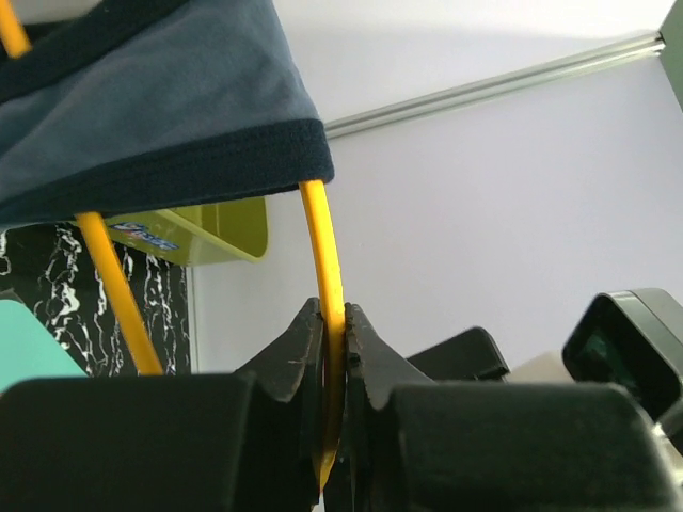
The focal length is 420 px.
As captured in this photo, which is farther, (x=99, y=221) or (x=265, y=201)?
(x=265, y=201)

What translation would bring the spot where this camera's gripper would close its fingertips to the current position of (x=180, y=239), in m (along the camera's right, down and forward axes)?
(-0.240, -0.050, 0.469)

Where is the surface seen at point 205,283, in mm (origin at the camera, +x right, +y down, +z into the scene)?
(-289, 49, 872)

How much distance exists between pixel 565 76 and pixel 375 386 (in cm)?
91.1

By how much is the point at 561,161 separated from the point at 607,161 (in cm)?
7.7

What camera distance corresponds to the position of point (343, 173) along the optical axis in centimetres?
87.6

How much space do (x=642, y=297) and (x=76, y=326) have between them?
2.037 feet

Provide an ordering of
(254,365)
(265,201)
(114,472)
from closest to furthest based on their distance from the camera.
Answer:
1. (114,472)
2. (254,365)
3. (265,201)

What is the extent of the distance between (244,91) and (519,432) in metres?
0.12

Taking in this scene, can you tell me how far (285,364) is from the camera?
90mm

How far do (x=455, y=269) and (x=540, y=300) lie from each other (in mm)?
157

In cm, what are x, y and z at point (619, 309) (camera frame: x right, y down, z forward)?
(9.5, 1.7, 14.1)

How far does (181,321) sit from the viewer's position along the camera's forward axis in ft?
2.55

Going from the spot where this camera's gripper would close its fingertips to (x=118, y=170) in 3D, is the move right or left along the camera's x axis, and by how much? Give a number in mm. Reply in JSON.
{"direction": "left", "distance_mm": 66}

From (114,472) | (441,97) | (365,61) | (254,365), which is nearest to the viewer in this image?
(114,472)

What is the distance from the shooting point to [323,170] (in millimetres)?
121

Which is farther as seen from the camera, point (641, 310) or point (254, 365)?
point (641, 310)

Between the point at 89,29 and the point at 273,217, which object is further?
the point at 273,217

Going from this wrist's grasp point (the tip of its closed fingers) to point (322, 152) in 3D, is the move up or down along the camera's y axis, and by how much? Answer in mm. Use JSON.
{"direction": "up", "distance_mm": 51}

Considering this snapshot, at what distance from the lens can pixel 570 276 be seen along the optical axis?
726 mm

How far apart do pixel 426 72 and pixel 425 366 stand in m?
0.73

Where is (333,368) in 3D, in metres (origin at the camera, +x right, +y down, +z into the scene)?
(-0.003, 0.030, 0.115)

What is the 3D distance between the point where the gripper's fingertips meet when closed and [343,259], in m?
0.69

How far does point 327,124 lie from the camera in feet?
2.91

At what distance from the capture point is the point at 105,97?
126 mm

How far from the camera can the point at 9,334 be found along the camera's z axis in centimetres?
46.2

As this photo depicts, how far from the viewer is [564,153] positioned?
0.77 meters
